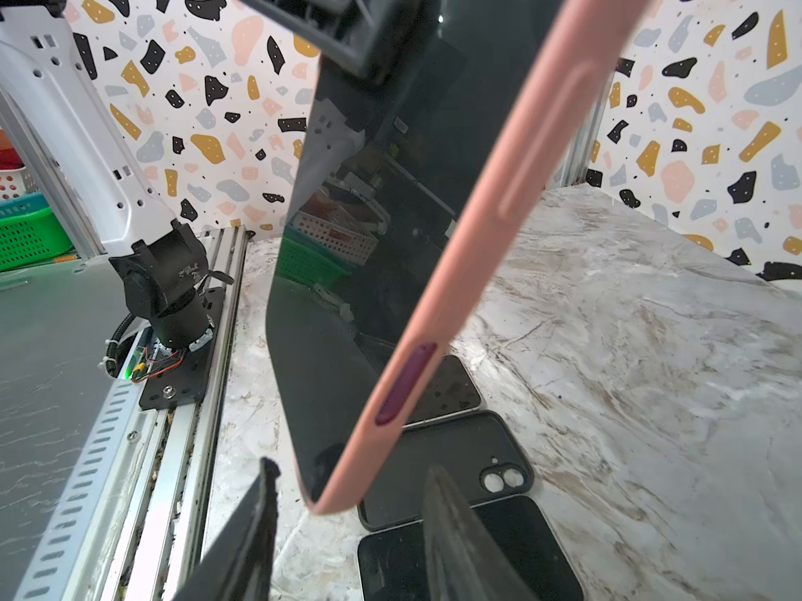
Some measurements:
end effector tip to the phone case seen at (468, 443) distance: 26.9 centimeters
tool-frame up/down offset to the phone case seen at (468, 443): 18.1 centimeters down
